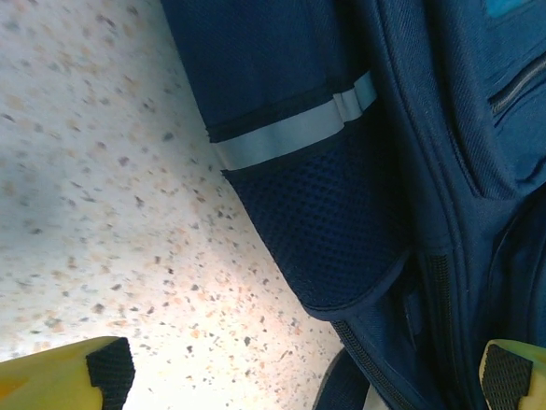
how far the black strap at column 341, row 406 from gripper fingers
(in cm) Around 13.3cm, I'd say.
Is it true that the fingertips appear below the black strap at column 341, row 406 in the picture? No.
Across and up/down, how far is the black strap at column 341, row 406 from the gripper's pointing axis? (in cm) It's 2.1cm right and 11.2cm down.
